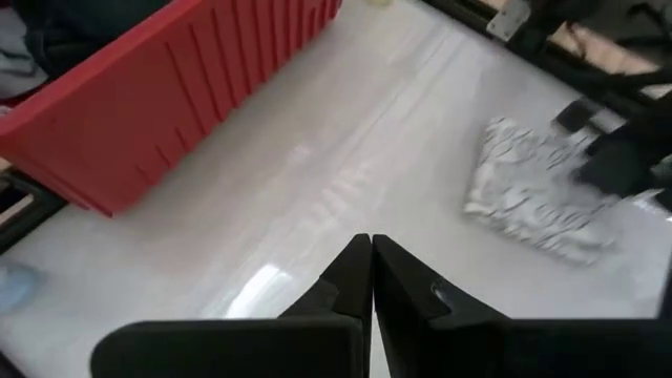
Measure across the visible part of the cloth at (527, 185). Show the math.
Physical span: about 21.1 cm
Edges: (476, 170), (604, 209)
Apparent span = sqrt((604 - 476)^2 + (209 - 170)^2) = 134 px
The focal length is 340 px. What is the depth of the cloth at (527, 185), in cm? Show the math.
Depth = focal length * physical span / apparent span = 340 * 21.1 / 134 = 53.5 cm
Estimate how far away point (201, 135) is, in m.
0.426
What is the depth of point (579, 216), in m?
0.515
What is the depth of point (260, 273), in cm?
43.5
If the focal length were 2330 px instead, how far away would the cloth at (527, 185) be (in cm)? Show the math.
Depth = focal length * physical span / apparent span = 2330 * 21.1 / 134 = 366.9 cm
